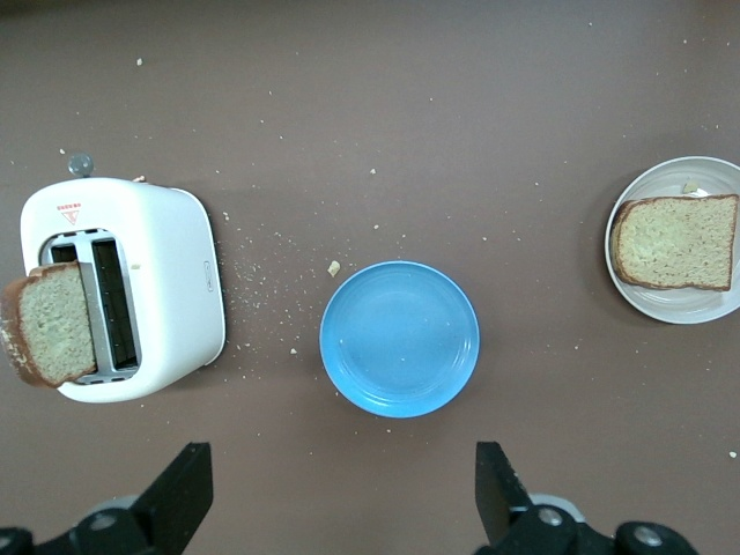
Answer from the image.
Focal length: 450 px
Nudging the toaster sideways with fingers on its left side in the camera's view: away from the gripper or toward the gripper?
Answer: Toward the gripper.
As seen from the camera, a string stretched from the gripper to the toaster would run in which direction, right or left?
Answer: Left.
